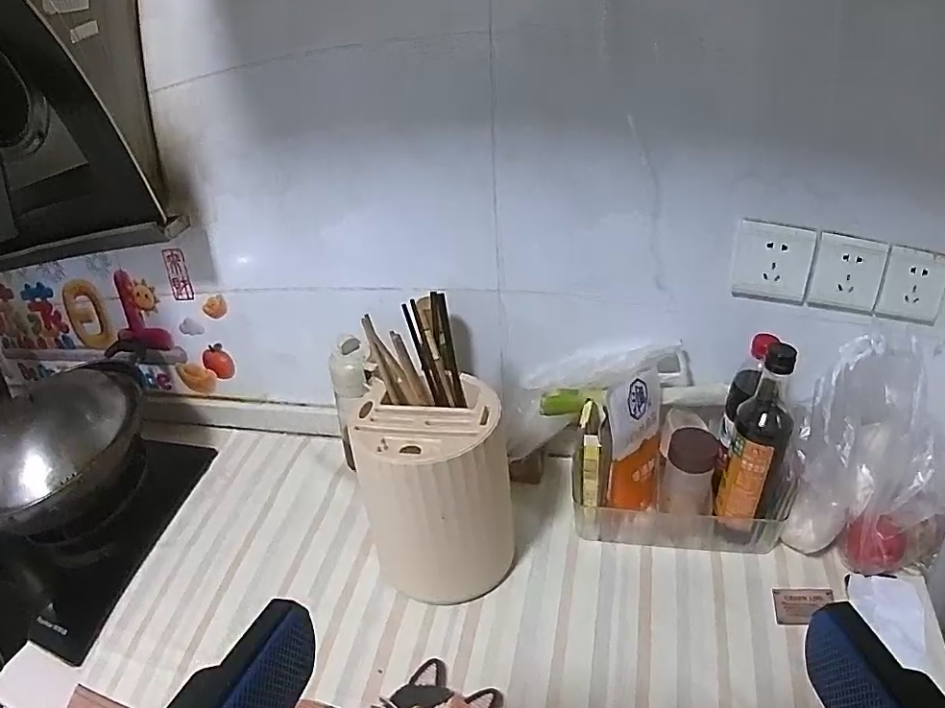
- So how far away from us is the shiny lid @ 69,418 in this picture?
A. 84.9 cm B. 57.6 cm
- B
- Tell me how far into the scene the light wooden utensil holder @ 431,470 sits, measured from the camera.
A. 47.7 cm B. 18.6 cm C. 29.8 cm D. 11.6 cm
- A
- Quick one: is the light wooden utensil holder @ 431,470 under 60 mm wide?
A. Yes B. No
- B
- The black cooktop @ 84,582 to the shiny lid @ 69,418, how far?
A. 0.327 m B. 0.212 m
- B
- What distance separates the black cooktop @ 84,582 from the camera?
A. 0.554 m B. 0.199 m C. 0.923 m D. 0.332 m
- A
